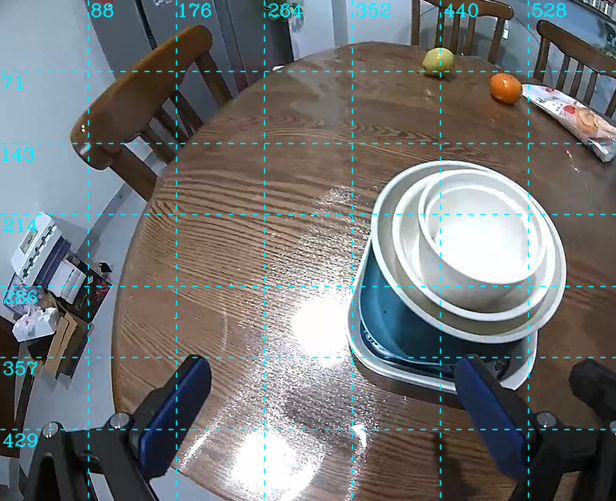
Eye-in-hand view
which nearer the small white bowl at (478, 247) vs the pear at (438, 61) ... The small white bowl.
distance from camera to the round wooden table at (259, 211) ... 29.2 centimetres.
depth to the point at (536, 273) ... 14.3 centimetres.
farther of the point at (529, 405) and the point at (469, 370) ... The point at (529, 405).
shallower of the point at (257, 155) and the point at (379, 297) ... The point at (379, 297).
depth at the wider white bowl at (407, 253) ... 16.7 centimetres.
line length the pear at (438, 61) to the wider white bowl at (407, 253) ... 43.2 centimetres.
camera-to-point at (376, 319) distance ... 18.6 centimetres.
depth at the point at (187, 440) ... 18.1 centimetres.
